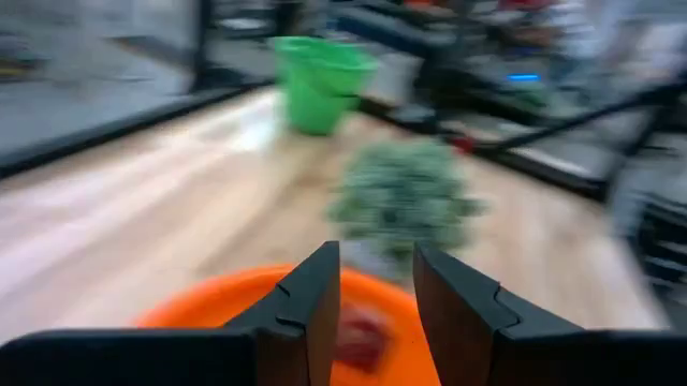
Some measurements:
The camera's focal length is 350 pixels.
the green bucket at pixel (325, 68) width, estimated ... 135 millimetres
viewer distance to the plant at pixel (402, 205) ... 295 millimetres
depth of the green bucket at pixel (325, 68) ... 521 millimetres
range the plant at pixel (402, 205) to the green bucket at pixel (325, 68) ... 312 millimetres
